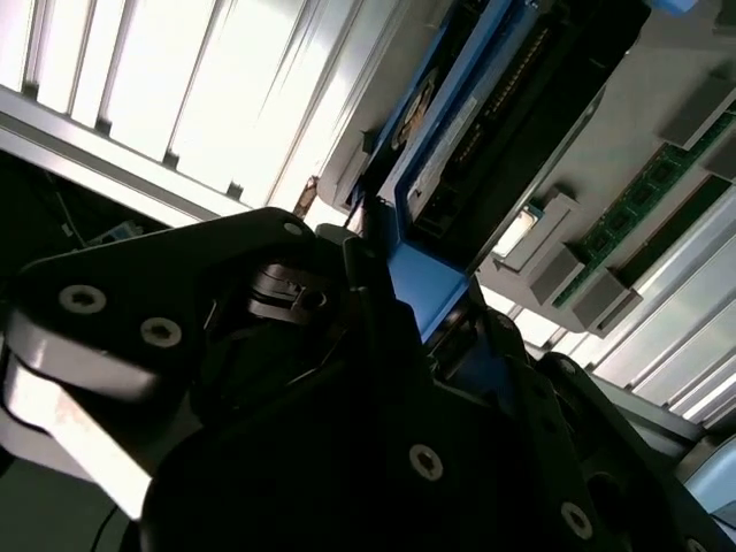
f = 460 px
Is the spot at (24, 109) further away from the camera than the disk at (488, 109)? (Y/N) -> Y
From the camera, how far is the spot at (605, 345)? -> 32.6 cm
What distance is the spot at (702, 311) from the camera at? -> 31.0 cm
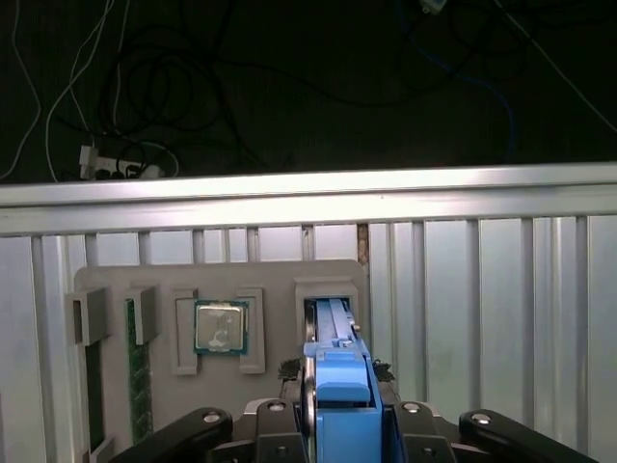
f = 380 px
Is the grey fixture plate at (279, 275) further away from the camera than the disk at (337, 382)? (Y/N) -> Y
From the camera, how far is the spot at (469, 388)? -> 28.1 cm
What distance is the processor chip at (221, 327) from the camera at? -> 25.9 cm
